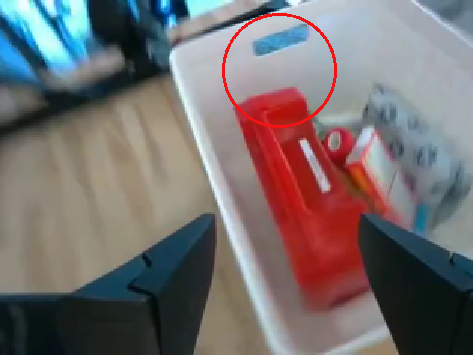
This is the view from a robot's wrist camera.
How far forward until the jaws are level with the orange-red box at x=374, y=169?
239 mm
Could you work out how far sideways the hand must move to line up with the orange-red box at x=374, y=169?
111 mm to the right
